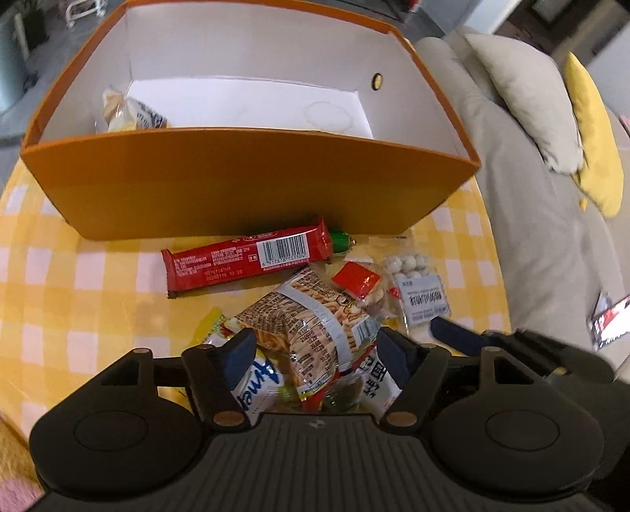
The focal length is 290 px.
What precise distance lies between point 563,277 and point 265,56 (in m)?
0.576

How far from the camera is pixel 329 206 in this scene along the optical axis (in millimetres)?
203

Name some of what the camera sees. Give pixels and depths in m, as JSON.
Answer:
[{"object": "packet", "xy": [256, 382], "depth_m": 0.180}, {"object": "orange box", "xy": [244, 185], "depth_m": 0.165}, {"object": "noodle-snack bag", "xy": [311, 327], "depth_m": 0.159}]

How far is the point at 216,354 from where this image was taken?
10.0 centimetres

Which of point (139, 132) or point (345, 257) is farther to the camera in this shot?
point (345, 257)

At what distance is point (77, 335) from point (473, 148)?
32.6 centimetres

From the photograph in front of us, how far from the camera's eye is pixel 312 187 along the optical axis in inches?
7.03

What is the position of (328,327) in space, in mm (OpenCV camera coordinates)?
(7, 35, 162)

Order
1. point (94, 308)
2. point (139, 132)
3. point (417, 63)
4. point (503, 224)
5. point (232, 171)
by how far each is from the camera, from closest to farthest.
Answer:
point (139, 132) < point (232, 171) < point (94, 308) < point (417, 63) < point (503, 224)

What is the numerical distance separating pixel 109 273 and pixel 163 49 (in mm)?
241

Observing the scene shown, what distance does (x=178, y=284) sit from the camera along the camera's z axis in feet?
0.614

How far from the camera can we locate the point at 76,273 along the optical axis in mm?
173

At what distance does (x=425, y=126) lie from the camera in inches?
9.14

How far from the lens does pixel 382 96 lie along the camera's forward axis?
29.1 centimetres

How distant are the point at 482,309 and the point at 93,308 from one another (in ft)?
1.193

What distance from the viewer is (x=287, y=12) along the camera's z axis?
0.710 feet

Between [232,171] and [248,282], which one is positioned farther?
[248,282]

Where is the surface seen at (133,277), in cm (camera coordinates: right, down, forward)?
(-13.7, 1.1, 19.0)
